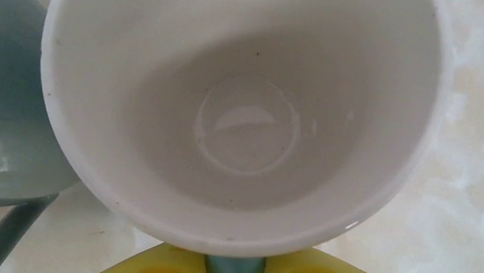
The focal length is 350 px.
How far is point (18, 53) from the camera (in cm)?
8.8
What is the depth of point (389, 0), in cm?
7.7
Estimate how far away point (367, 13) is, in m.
0.085
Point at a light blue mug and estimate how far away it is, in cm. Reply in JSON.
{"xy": [247, 69], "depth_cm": 14.5}
